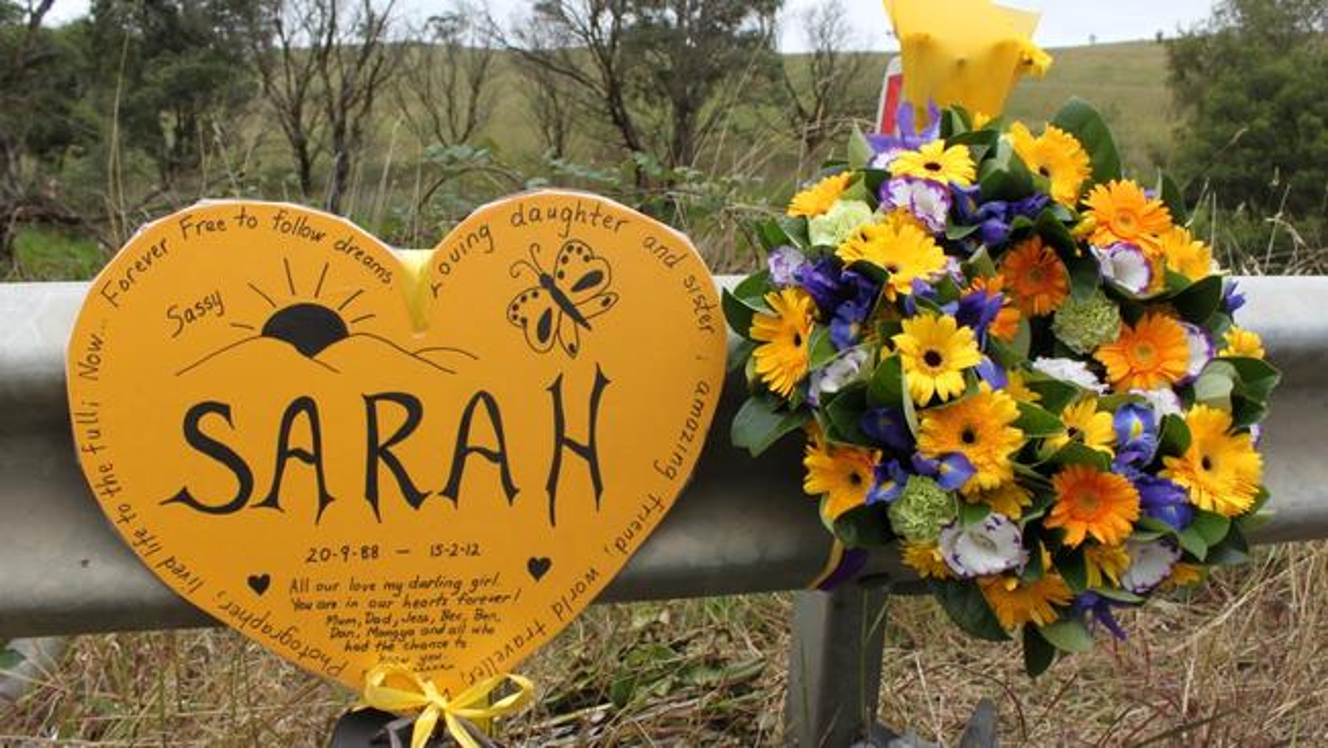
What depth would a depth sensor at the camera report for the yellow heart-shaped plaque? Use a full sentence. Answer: The camera sees the yellow heart-shaped plaque at a depth of 1.72 m.
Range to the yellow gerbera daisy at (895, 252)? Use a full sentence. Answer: Relative to the camera, the yellow gerbera daisy at (895, 252) sits at a depth of 1.67 m.
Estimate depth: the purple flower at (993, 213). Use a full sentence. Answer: Along the camera's viewing axis, the purple flower at (993, 213) is 1.70 m out.
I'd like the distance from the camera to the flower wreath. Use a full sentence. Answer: The range from the camera to the flower wreath is 1.67 m.
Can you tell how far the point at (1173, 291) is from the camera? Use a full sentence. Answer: Along the camera's viewing axis, the point at (1173, 291) is 1.73 m out.
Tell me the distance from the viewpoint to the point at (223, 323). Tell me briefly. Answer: The point at (223, 323) sits 1.68 m from the camera.
